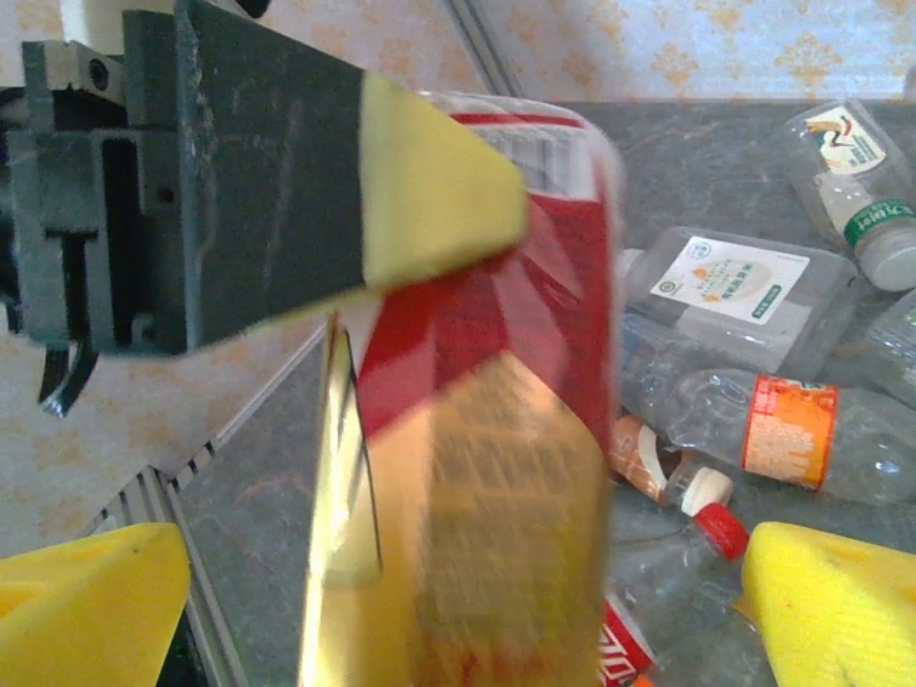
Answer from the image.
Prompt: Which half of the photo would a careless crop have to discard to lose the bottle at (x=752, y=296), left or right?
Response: right

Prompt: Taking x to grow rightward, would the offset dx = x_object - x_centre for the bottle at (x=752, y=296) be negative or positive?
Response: positive

